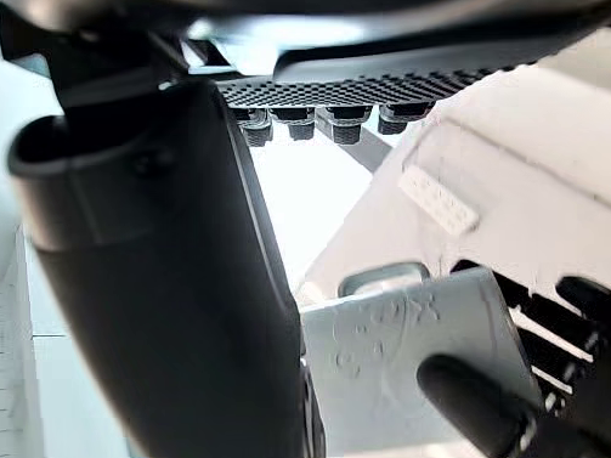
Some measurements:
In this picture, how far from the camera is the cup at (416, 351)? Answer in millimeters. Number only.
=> 156
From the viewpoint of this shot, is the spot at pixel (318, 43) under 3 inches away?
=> yes
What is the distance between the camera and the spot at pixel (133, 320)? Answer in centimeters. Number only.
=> 5.6
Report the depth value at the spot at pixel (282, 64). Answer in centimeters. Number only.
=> 6.0
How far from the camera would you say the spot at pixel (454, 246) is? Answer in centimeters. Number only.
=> 84.7
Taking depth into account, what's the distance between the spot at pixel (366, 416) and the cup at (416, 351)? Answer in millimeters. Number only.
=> 35
